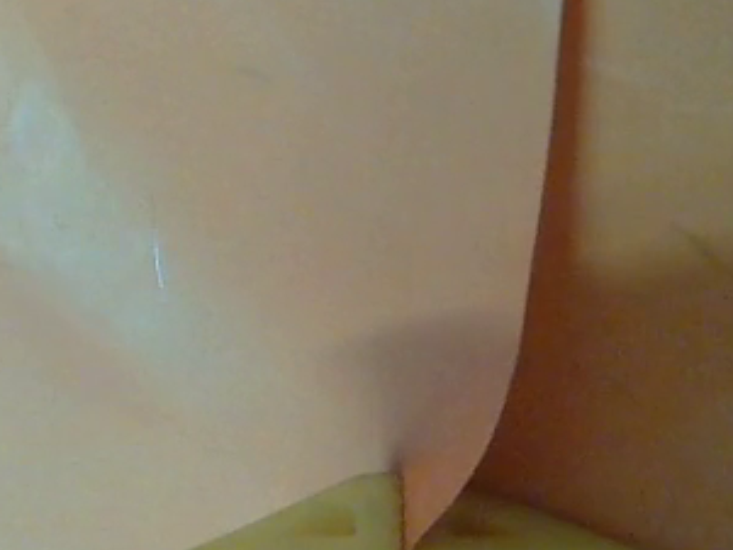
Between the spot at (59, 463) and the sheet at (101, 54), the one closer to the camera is the sheet at (101, 54).
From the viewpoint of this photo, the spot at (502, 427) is 9.2 cm away.
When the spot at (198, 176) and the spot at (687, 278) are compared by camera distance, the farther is the spot at (198, 176).
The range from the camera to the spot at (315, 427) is 10.4 cm.
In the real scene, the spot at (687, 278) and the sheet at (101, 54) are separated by 6.1 cm, point to point.
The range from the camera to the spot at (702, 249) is 7.2 cm.
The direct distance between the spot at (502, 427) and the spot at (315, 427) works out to 2.2 cm.
